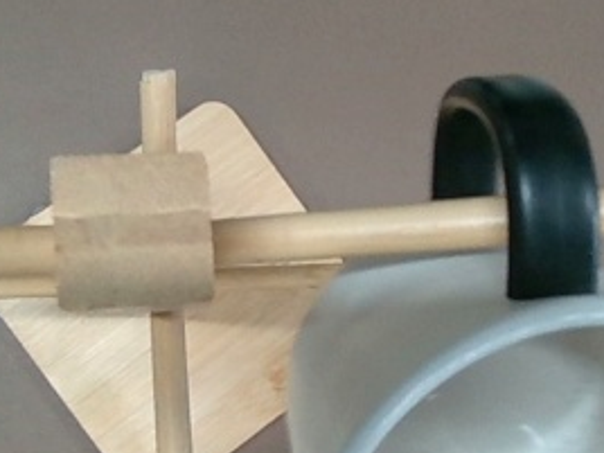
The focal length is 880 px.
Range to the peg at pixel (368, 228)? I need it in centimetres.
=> 17.0
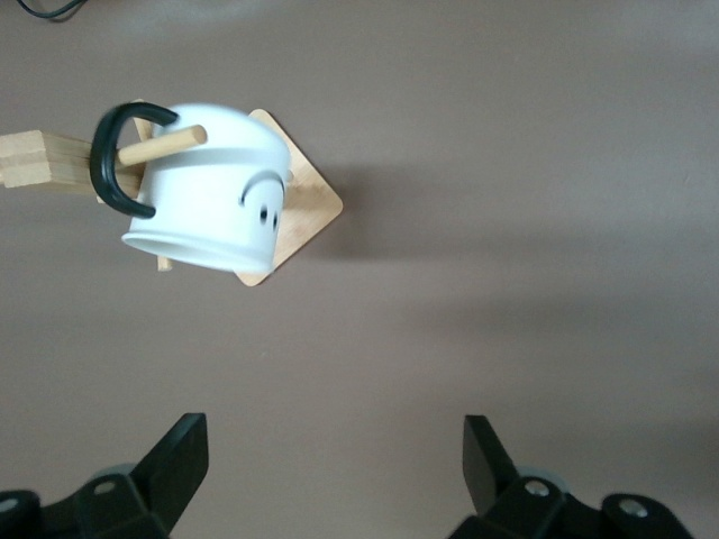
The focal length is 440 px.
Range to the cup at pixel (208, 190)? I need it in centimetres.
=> 24.2
